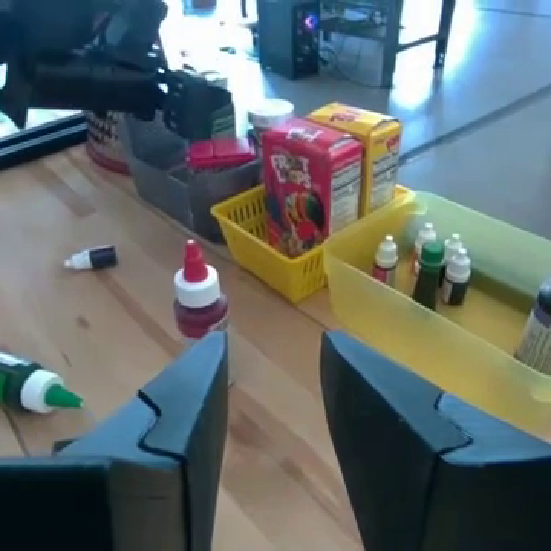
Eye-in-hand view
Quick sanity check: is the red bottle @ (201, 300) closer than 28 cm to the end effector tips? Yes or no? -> Yes
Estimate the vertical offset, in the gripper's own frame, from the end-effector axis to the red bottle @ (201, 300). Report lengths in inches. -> Down: 2.6 in
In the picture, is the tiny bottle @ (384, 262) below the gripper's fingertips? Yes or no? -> No
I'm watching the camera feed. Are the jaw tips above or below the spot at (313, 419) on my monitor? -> Above
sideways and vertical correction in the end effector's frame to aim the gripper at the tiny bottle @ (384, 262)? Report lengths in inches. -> Right: 4.4 in / down: 3.2 in
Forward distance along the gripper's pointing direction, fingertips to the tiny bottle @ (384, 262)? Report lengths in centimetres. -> About 29.0 cm
